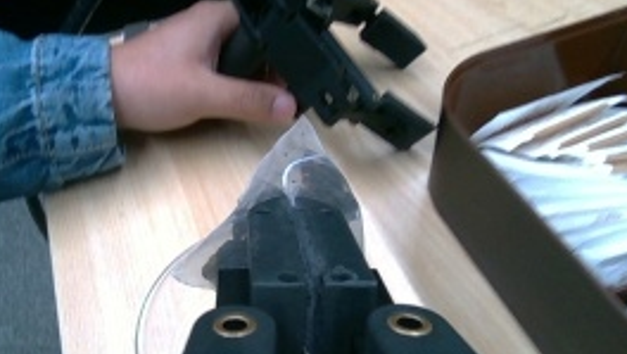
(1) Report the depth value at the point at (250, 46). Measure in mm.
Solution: 291 mm
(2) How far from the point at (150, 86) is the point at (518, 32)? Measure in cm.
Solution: 26.0 cm
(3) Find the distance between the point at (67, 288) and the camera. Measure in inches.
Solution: 9.9 in
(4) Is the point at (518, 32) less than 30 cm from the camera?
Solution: no
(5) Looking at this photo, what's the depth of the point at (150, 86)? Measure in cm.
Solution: 27.5 cm
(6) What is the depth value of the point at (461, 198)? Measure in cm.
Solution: 24.6 cm
